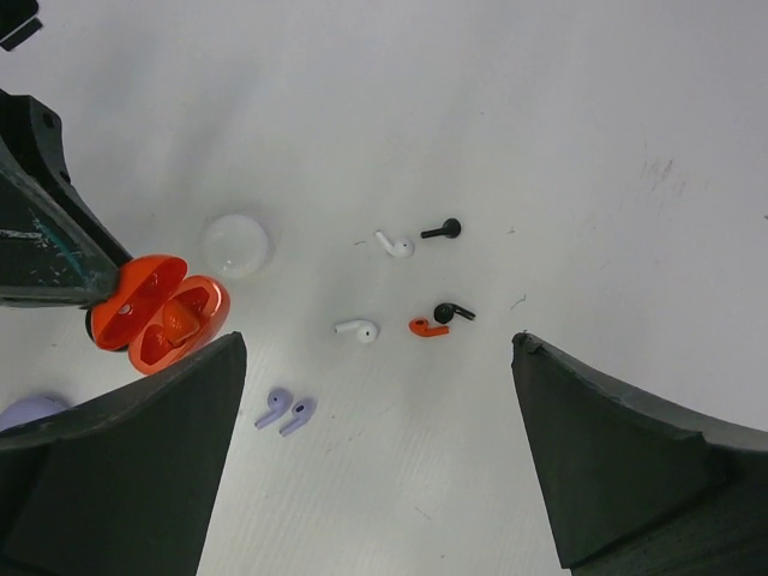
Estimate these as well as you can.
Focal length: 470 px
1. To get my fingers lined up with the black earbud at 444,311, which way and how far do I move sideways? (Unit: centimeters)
4.9 right
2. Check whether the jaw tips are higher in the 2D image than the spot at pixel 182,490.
Yes.
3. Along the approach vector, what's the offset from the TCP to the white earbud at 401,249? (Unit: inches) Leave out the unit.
6.9
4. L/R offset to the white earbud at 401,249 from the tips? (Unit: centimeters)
1.6 right
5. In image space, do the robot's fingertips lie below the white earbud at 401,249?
Yes.
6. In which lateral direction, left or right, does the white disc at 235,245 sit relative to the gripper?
left
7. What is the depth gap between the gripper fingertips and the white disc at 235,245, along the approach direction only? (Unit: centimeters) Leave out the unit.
16.9
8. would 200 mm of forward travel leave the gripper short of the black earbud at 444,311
No.
